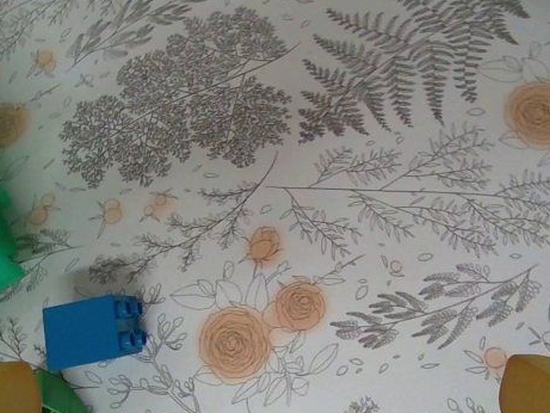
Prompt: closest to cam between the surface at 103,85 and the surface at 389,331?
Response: The surface at 389,331

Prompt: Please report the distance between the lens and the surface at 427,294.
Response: About 25.1 cm

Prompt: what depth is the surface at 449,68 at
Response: About 27.8 cm

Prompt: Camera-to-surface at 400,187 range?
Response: About 26.5 cm

